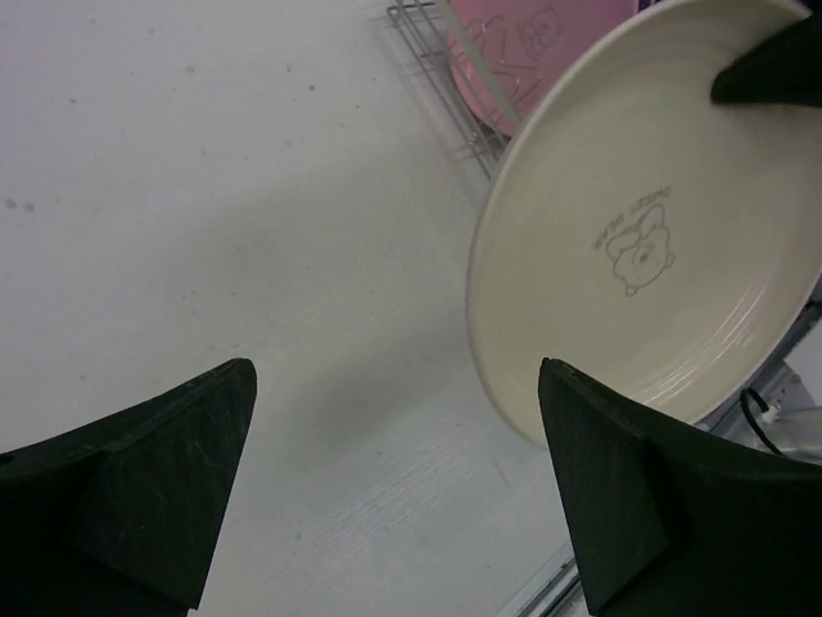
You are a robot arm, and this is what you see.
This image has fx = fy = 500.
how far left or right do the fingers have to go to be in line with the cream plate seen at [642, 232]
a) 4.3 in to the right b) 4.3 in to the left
a) 4.3 in to the right
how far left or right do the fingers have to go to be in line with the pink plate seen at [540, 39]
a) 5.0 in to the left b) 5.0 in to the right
b) 5.0 in to the right
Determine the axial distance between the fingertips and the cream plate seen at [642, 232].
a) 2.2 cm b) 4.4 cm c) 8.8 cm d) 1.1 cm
c) 8.8 cm
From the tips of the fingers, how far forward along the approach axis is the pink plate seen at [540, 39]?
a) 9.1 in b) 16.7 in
b) 16.7 in
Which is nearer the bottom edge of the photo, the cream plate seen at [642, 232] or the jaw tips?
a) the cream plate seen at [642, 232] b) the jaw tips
b) the jaw tips
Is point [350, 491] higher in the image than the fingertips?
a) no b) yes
a) no
